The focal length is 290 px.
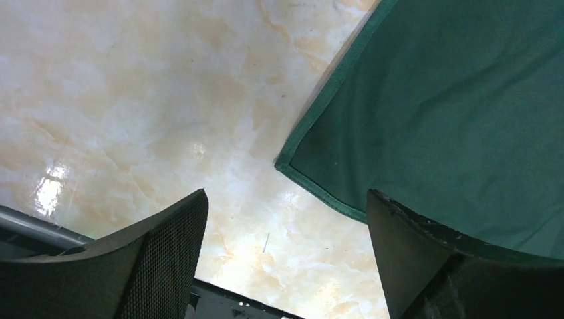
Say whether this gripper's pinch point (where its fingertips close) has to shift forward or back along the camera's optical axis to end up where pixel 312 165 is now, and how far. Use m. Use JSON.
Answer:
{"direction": "forward", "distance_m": 0.047}

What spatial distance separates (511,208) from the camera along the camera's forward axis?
23.0 cm

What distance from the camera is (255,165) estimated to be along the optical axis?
0.19 meters

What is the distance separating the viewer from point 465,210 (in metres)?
0.23

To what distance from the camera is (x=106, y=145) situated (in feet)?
0.58

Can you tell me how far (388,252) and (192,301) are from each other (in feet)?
0.63

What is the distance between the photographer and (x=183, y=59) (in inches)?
6.35

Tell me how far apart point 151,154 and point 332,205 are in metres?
0.13

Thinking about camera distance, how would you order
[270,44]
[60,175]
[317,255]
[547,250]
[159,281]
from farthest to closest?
[547,250] > [317,255] > [60,175] > [270,44] > [159,281]

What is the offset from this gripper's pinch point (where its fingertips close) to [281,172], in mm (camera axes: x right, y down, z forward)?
(-4, -11, 46)

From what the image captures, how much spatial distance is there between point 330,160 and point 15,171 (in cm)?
20.3

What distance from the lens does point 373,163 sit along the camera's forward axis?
0.661ft

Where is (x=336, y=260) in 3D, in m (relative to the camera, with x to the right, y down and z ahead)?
(0.041, 0.083, 0.237)

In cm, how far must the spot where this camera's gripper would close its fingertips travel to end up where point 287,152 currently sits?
4.8

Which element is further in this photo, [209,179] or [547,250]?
[547,250]

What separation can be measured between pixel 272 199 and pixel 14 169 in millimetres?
165

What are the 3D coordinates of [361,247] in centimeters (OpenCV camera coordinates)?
(6.1, 7.2, 23.4)

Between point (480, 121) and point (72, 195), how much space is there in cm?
28.1

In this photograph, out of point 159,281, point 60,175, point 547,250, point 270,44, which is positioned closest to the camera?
point 159,281

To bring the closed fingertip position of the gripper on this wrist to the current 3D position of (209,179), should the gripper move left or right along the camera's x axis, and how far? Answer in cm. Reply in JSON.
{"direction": "left", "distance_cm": 5.3}

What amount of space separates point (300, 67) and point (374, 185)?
0.331 feet

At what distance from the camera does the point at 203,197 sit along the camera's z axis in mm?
142

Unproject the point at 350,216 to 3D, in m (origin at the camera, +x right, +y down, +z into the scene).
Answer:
(0.049, 0.043, 0.218)

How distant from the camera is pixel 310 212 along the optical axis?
215 mm

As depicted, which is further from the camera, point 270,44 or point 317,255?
point 317,255

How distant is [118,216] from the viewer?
20.1 cm

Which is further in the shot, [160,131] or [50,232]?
[50,232]
